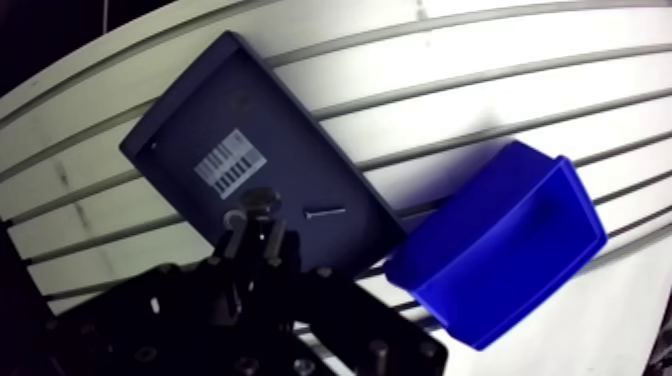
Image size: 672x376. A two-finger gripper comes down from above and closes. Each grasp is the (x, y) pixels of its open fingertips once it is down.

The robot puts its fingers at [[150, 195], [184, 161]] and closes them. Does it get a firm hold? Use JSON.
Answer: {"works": true}

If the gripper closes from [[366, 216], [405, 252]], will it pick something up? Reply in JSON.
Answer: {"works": false, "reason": "blocked"}

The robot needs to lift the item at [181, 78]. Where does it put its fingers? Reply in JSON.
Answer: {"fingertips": [[172, 72], [205, 102]]}

